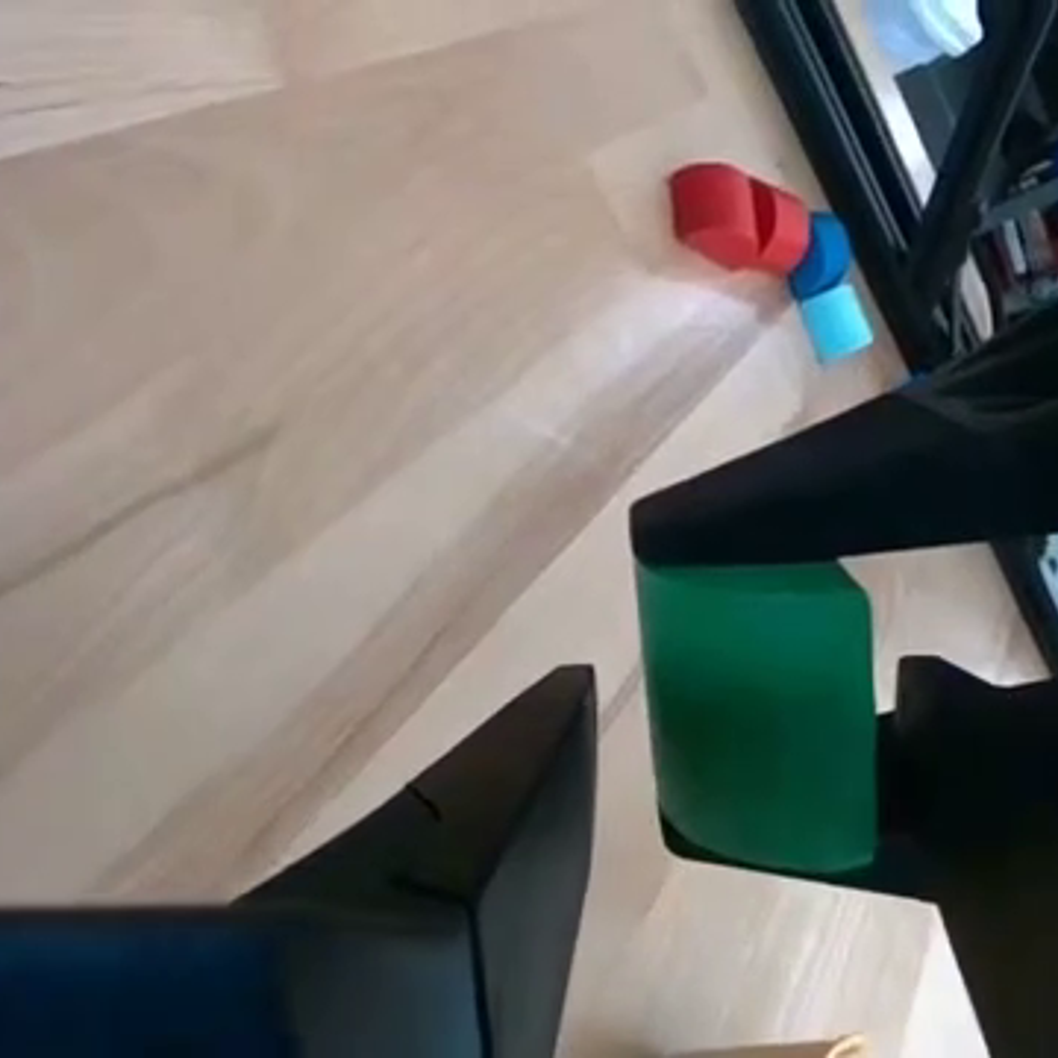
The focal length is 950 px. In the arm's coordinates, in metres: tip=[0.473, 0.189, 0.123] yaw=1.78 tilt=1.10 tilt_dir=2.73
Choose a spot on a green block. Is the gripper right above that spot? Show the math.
Green block: at (759, 633)
Spot straight below the gripper: (737, 693)
Gap right in the image ≈ -0.008 m (as if seen from straight overhead; perspective puts the point's pixel right of the landing spot)
Gap up in the image ≈ 0.003 m
Image right, in the arm's axes = (cos(yaw), sin(yaw)) = (cos(1.78), sin(1.78)) = (-0.208, 0.978)
Image up, in the arm's axes = (-sin(yaw), cos(yaw)) = (-0.978, -0.208)
Move = gap right × image right + gap up × image up = -0.008 × (-0.208, 0.978) + 0.003 × (-0.978, -0.208) = (-0.001, -0.008) m
Target = tip + move = (0.473, 0.189) + (-0.001, -0.008) = (0.472, 0.181) m
Length of the move = √((-0.001)² + (-0.008)²) = 0.008 m
Lined up (within 0.02 m)? 0.008 < 0.02, so yes
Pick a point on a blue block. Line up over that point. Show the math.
Blue block: at (824, 265)
Spot straight below the gripper: (737, 693)
Gap right in the image ≈ 0.205 m
Gap up in the image ≈ 0.253 m
Image right, in the arm's axes = (cos(yaw), sin(yaw)) = (cos(1.78), sin(1.78)) = (-0.208, 0.978)
Image up, in the arm's axes = (-sin(yaw), cos(yaw)) = (-0.978, -0.208)
Move = gap right × image right + gap up × image up = 0.205 × (-0.208, 0.978) + 0.253 × (-0.978, -0.208) = (-0.290, 0.148) m
Target = tip + move = (0.473, 0.189) + (-0.290, 0.148) = (0.183, 0.337) m
Length of the move = √((-0.290)² + 0.148²) = 0.326 m
Lined up already (within 0.02 m)? 0.326 ≥ 0.02, so no
